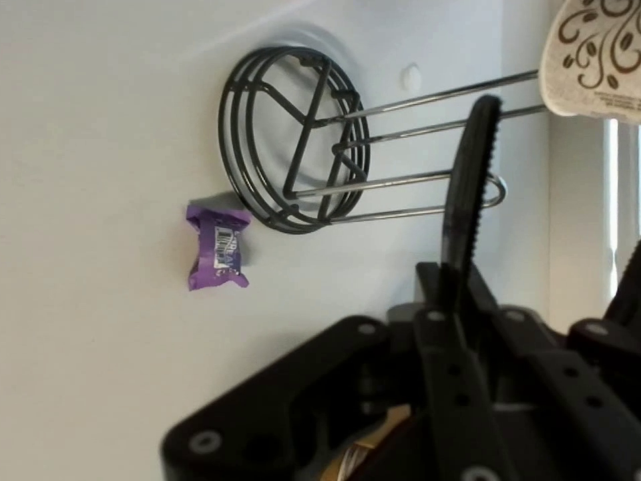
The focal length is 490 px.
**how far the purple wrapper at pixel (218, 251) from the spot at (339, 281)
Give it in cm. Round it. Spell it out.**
Seventeen centimetres

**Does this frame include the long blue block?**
Nope

